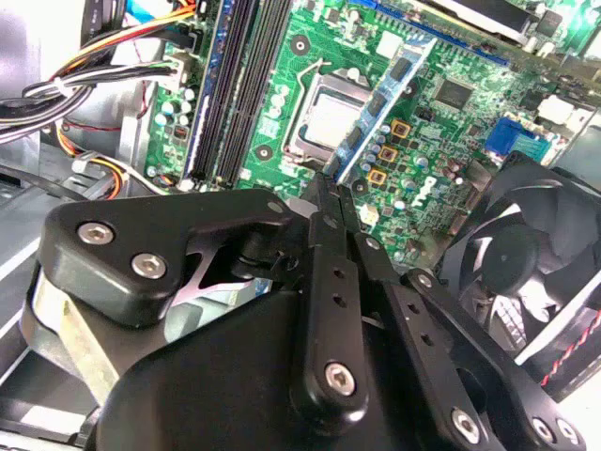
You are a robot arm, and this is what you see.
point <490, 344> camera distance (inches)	4.1
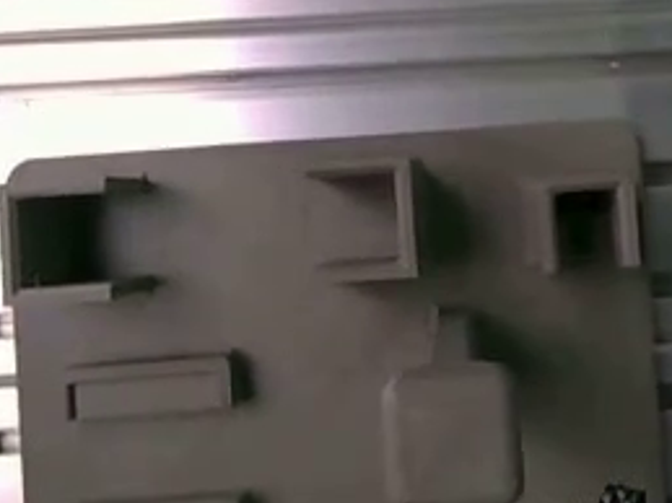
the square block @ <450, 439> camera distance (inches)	8.7
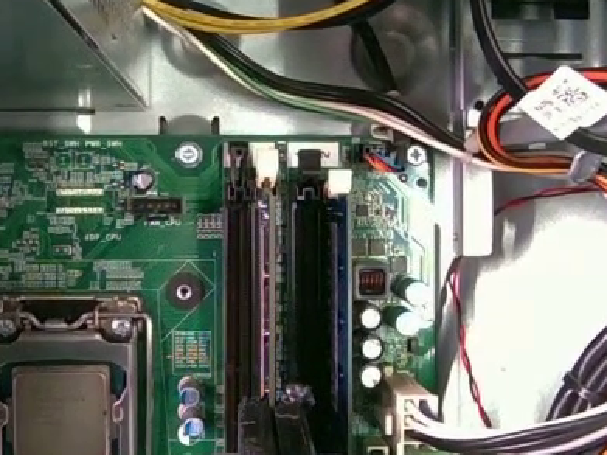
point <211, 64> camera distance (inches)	7.9
